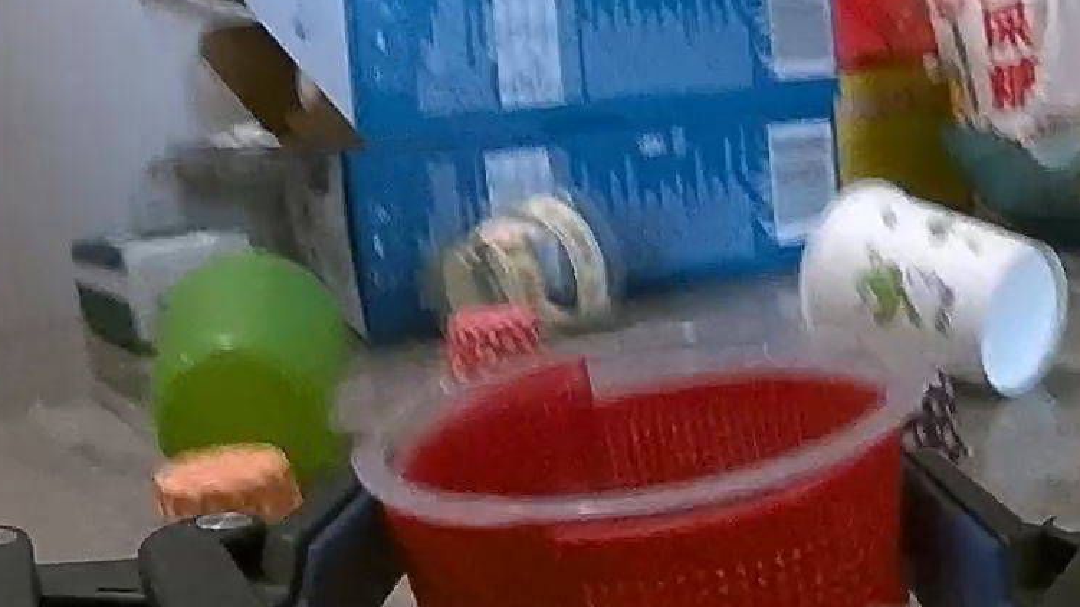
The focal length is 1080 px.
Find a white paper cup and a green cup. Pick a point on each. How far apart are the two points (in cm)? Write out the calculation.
White paper cup: pixel (890, 265), depth ~ 36.4 cm
Green cup: pixel (252, 335), depth ~ 31.0 cm
Gap in the image plane ~ 20.4 cm
Depth gap = 36.4 - 31.0 = 5.4 cm
Straight-line distance = sqrt(gap in the image plane**2 + depth gap**2) = sqrt(20.4**2 + 5.4**2) = 21.1 cm
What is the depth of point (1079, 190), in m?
0.565
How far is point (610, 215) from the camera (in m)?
0.595
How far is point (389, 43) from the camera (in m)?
0.527
